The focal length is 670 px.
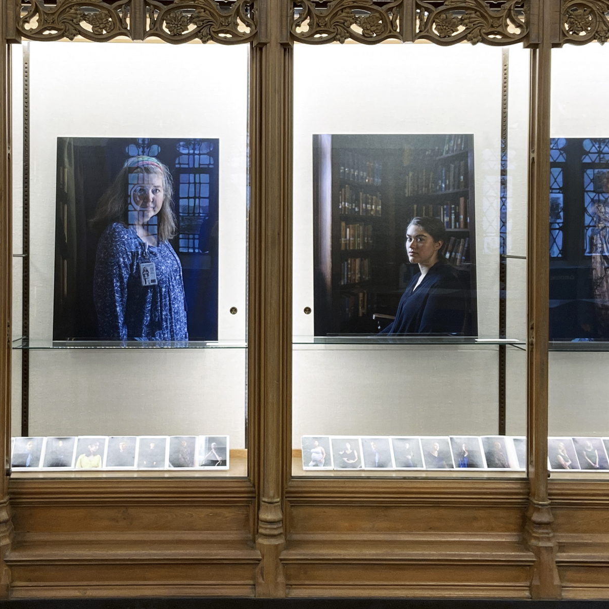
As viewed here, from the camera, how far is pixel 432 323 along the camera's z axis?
8.94 ft

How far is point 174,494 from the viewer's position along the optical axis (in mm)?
2607

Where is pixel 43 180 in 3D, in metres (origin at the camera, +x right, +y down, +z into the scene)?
(-1.01, -0.48, 2.49)

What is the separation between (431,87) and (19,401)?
6.61 feet

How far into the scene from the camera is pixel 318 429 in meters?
2.70

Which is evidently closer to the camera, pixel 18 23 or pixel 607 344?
pixel 18 23

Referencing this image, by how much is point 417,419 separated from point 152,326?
1.11 m

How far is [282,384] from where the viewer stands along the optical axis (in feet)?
8.35

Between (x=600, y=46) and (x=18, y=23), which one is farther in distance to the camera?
(x=600, y=46)

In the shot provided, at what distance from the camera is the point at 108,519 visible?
2.60m

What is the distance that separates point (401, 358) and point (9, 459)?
154 cm

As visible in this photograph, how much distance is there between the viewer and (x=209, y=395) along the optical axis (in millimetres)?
2665

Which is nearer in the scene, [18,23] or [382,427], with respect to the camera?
[18,23]

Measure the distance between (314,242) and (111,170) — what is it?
2.74 feet

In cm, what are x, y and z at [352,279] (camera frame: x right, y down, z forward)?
(18, -10, 265)

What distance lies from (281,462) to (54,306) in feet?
3.43

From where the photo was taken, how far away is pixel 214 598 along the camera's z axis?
256 centimetres

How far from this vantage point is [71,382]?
8.59 feet

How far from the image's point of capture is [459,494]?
106 inches

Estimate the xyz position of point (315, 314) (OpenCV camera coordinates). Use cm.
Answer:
(4, 4, 264)

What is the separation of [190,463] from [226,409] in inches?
9.8
